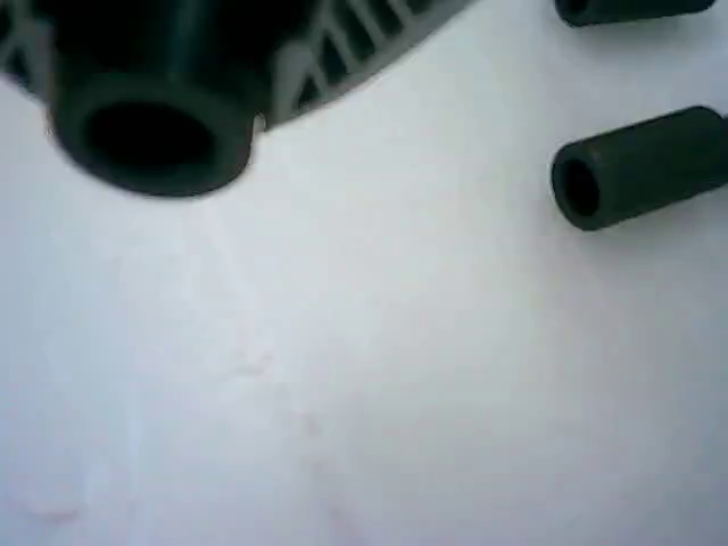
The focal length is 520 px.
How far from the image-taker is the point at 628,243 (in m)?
0.207
